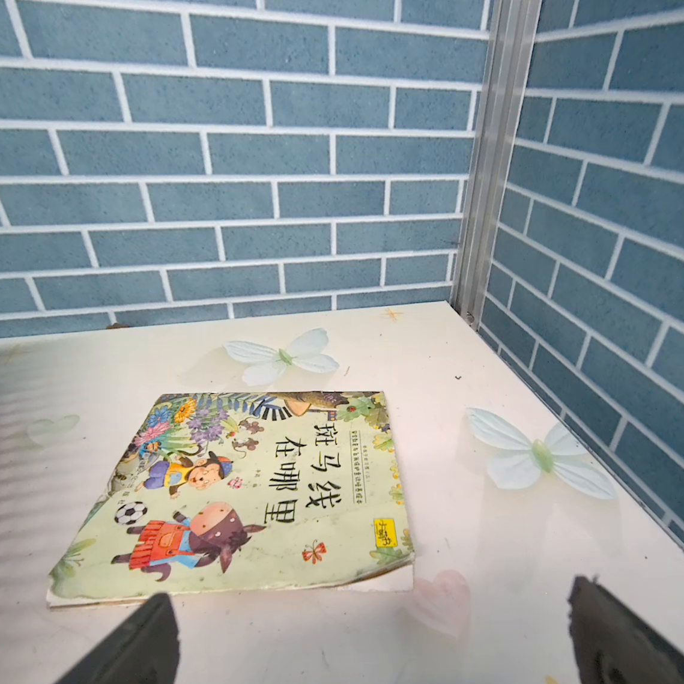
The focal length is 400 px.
Question: What's the picture book's width, in mm? A rough figure will do.
Answer: It's about 190 millimetres across.

Question: Looking at this photo, what's the depth of the picture book, in mm? A rough figure will do.
Answer: It's 258 millimetres away.

